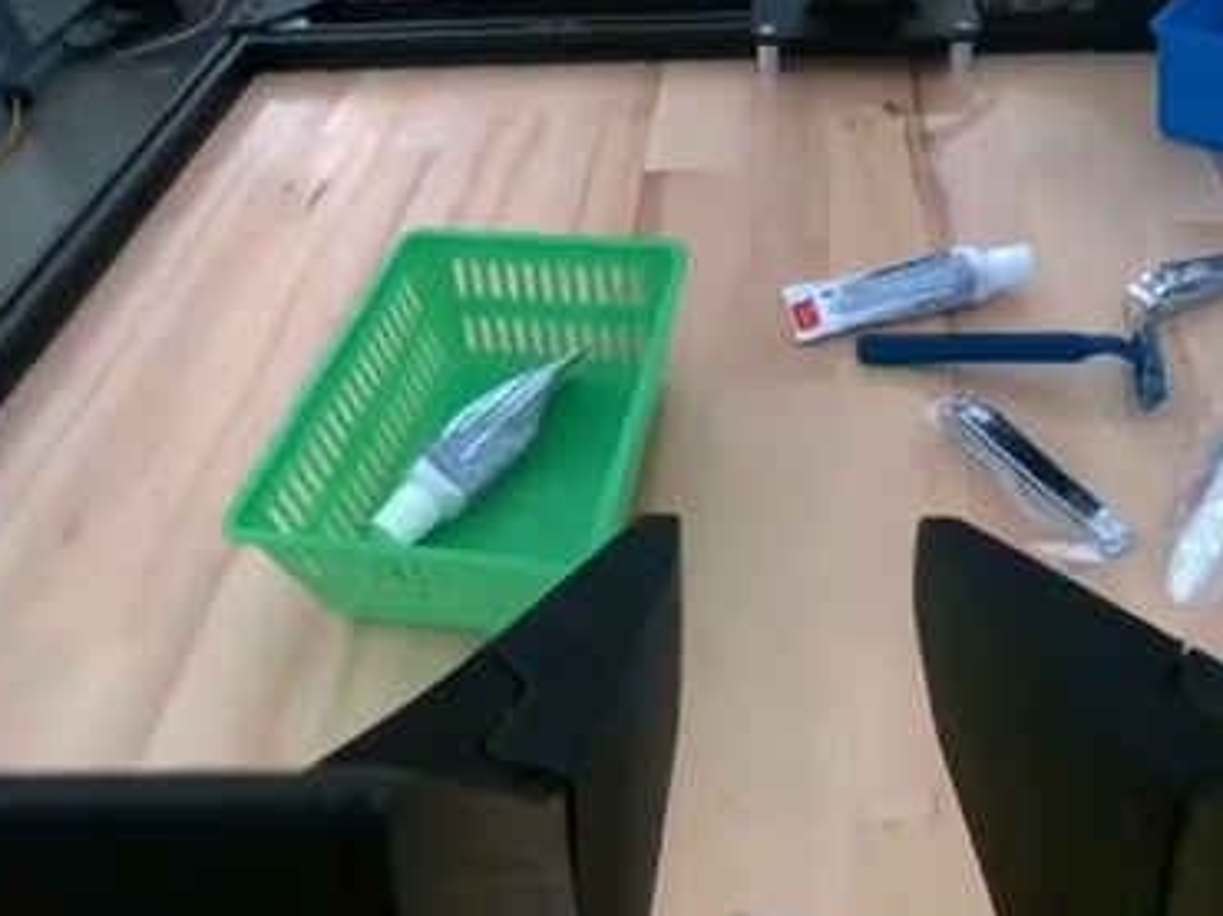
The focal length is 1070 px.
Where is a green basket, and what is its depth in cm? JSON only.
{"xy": [487, 299], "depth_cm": 41.8}
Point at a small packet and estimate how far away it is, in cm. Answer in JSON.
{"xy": [1089, 537], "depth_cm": 35.6}
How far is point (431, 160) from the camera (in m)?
0.557
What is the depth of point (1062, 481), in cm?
36.7
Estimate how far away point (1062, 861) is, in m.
0.073
